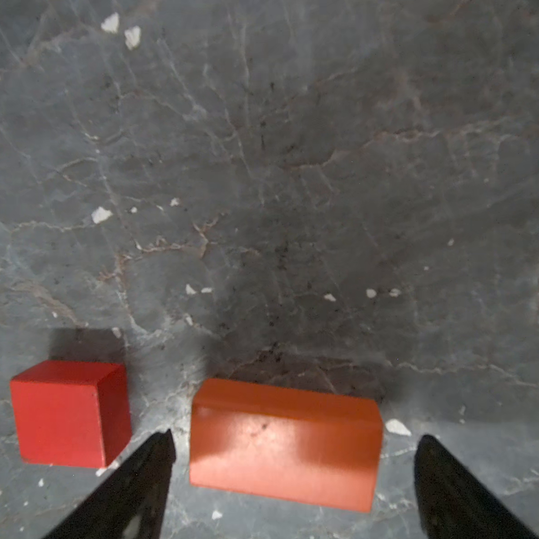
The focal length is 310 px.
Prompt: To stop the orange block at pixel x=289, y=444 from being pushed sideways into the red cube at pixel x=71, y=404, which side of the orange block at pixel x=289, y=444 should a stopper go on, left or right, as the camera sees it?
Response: Left.

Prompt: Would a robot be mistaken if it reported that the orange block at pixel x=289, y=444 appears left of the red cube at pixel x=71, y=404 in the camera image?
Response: Yes.

